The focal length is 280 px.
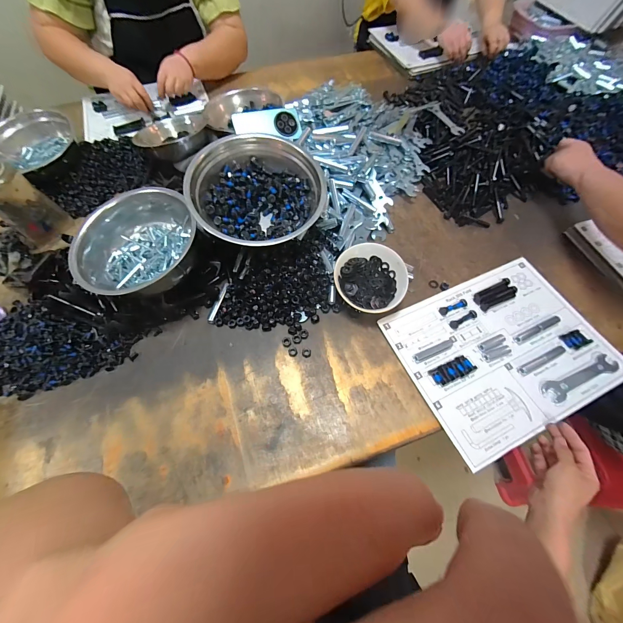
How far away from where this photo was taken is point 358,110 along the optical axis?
0.753 metres

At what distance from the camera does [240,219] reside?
54.3 centimetres

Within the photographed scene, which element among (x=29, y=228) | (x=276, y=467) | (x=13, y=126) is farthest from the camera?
(x=13, y=126)

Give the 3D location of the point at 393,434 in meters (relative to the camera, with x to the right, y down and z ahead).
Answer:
(0.133, 0.199, 0.448)

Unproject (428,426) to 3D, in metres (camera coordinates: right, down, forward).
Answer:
(0.193, 0.190, 0.454)

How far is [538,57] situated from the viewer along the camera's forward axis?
2.961 feet

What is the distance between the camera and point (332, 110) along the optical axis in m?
0.753

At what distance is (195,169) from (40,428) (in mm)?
510

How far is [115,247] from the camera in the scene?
1.749ft

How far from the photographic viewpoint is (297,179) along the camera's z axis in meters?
0.567

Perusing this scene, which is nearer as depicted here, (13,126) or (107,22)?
(13,126)

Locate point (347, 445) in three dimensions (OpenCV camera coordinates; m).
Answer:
(0.057, 0.214, 0.439)

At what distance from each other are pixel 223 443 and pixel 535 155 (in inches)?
37.43

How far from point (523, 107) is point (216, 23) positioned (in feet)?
3.183

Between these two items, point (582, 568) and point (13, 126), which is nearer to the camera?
point (13, 126)

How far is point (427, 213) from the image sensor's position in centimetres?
67.4

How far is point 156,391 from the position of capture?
1.580 feet

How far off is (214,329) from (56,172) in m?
0.579

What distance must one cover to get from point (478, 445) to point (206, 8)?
133.1cm

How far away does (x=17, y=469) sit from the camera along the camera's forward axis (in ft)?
1.407

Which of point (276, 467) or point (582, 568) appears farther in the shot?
point (582, 568)

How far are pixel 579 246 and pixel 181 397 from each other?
88.9cm

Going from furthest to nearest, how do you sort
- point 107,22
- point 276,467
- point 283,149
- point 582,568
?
1. point 582,568
2. point 107,22
3. point 283,149
4. point 276,467
